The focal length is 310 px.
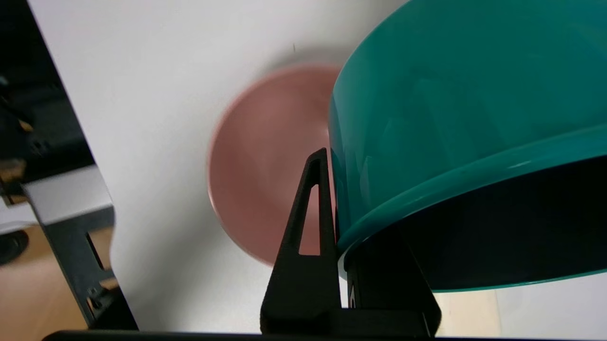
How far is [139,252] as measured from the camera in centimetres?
29.0

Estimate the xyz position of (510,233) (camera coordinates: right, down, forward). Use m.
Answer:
(0.076, 0.023, 0.113)

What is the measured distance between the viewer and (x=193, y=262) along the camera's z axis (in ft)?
0.975

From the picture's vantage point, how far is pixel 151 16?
256 mm

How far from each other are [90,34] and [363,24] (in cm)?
23.2

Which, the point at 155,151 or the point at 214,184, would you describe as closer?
the point at 214,184

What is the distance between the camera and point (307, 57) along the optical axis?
274 millimetres

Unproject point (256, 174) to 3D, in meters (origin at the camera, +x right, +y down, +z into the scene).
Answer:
(-0.041, 0.002, 0.258)

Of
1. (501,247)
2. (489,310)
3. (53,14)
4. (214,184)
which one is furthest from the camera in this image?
(489,310)

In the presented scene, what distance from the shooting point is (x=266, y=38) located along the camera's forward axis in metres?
0.268

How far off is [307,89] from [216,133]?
0.247 ft

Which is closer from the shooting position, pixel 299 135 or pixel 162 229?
pixel 299 135

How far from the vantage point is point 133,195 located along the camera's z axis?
0.281m

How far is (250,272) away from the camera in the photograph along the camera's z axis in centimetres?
30.5

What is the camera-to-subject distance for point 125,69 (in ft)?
0.856

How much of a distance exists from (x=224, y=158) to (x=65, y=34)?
175 mm

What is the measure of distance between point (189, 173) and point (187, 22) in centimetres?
13.1

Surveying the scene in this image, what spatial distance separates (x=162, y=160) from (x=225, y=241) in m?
0.095

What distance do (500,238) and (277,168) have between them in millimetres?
184

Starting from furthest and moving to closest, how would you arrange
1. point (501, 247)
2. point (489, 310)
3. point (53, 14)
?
point (489, 310) > point (53, 14) > point (501, 247)

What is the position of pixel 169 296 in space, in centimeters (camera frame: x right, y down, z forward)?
(-13.5, 12.2, 30.1)

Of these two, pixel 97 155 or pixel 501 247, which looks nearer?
pixel 501 247

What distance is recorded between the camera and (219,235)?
0.967 ft
